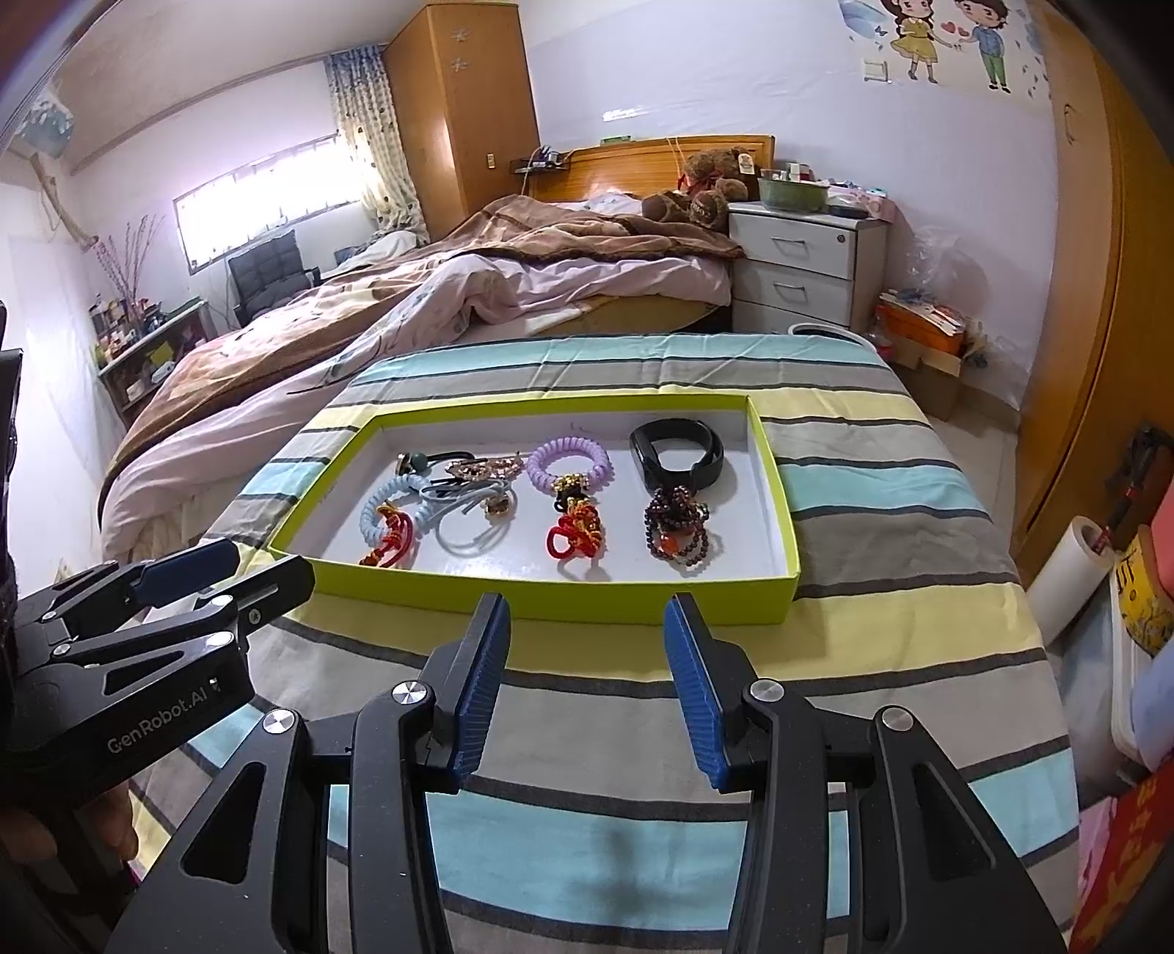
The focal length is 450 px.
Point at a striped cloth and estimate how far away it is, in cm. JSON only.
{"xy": [588, 836], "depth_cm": 12.7}
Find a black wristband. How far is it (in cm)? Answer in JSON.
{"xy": [674, 428], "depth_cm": 29.5}
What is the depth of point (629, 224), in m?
1.275
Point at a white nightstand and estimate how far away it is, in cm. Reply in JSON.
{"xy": [805, 266], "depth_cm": 102.2}
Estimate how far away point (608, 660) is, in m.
0.186
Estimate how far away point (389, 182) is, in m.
2.180
